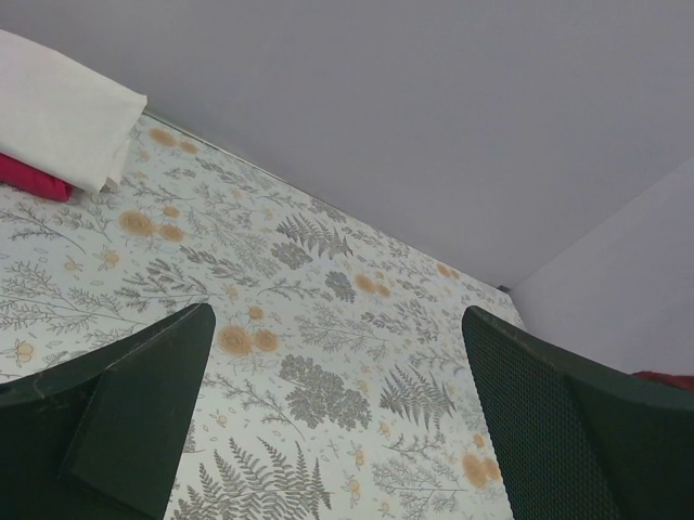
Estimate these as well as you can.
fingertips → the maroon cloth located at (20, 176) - 43 cm
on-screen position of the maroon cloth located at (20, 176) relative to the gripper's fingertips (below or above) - above
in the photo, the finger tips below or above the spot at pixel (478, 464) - above
